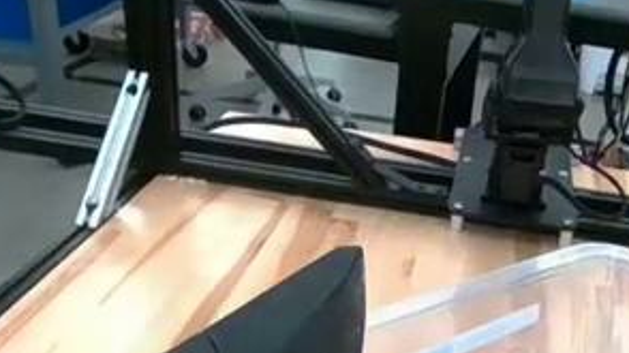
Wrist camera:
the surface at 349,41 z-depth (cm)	124
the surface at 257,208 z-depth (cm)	71
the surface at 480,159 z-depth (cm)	74
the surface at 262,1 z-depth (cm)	127
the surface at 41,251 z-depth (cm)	65
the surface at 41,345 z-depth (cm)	54
